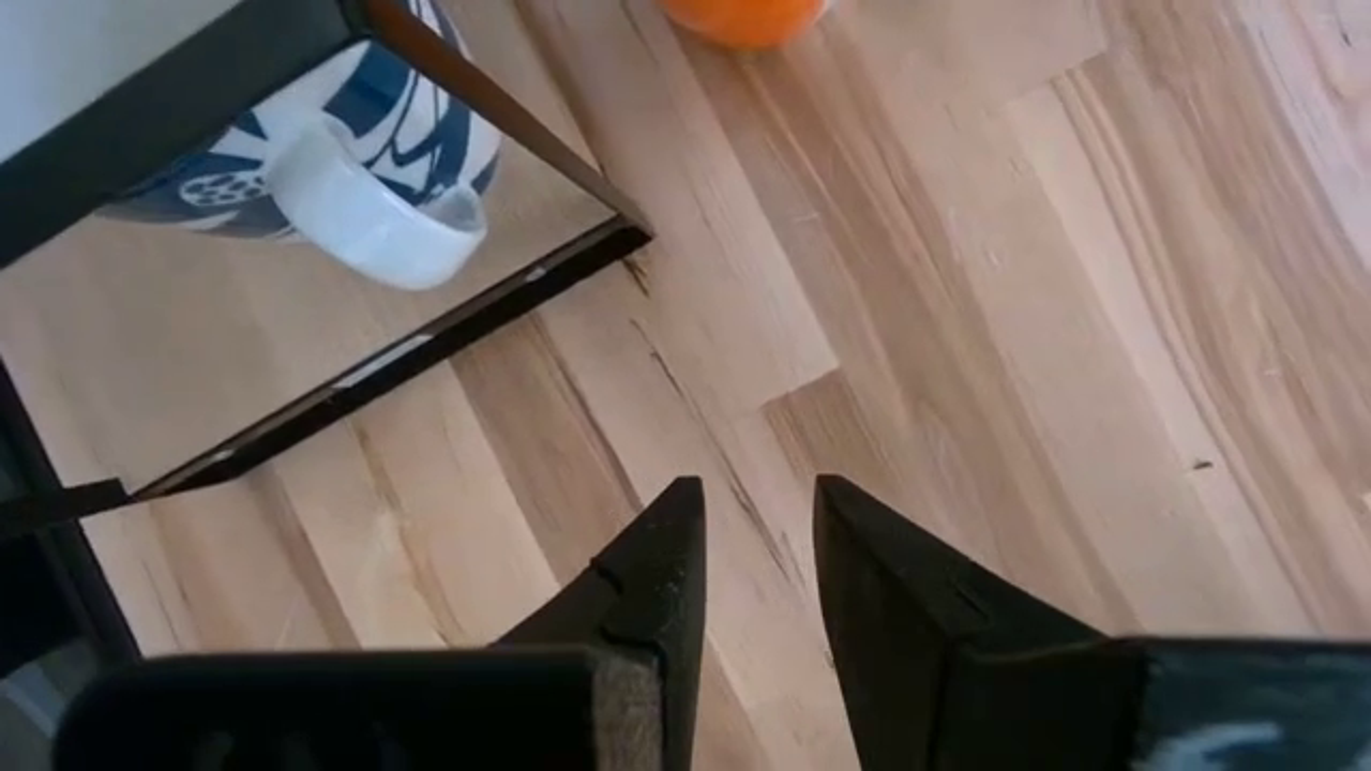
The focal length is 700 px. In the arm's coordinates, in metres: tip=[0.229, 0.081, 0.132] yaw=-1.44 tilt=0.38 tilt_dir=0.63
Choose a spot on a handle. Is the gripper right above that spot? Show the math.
Handle: at (408, 249)
Spot straight below the gripper: (805, 429)
Gap right in the image ≈ -0.069 m
Gap up in the image ≈ 0.043 m
Image right, in the arm's axes = (cos(yaw), sin(yaw)) = (cos(-1.44), sin(-1.44)) = (0.130, -0.991)
Image up, in the arm's axes = (-sin(yaw), cos(yaw)) = (0.991, 0.130)
Move = gap right × image right + gap up × image up = -0.069 × (0.130, -0.991) + 0.043 × (0.991, 0.130) = (0.034, 0.074) m
Goal = tip + move = (0.229, 0.081) + (0.034, 0.074) = (0.263, 0.155) m
Length of the move = √(0.034² + 0.074²) = 0.081 m
Lined up (within 0.02 m)? 0.081 ≥ 0.02, so no
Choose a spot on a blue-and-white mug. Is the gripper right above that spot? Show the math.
Blue-and-white mug: at (350, 168)
Spot straight below the gripper: (805, 429)
Gap right in the image ≈ -0.073 m
Gap up in the image ≈ 0.056 m
Image right, in the arm's axes = (cos(yaw), sin(yaw)) = (cos(-1.44), sin(-1.44)) = (0.130, -0.991)
Image up, in the arm's axes = (-sin(yaw), cos(yaw)) = (0.991, 0.130)
Move = gap right × image right + gap up × image up = -0.073 × (0.130, -0.991) + 0.056 × (0.991, 0.130) = (0.046, 0.080) m
Goal = tip + move = (0.229, 0.081) + (0.046, 0.080) = (0.275, 0.161) m
Length of the move = √(0.046² + 0.080²) = 0.092 m
Lined up (within 0.02 m)? 0.092 ≥ 0.02, so no
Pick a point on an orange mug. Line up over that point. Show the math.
Orange mug: at (740, 33)
Spot straight below the gripper: (805, 429)
Gap right in the image ≈ -0.018 m
Gap up in the image ≈ 0.122 m
Image right, in the arm's axes = (cos(yaw), sin(yaw)) = (cos(-1.44), sin(-1.44)) = (0.130, -0.991)
Image up, in the arm's axes = (-sin(yaw), cos(yaw)) = (0.991, 0.130)
Move = gap right × image right + gap up × image up = -0.018 × (0.130, -0.991) + 0.122 × (0.991, 0.130) = (0.119, 0.034) m
Goal = tip + move = (0.229, 0.081) + (0.119, 0.034) = (0.348, 0.115) m
Length of the move = √(0.119² + 0.034²) = 0.124 m
Already lined up (within 0.02 m)? 0.124 ≥ 0.02, so no
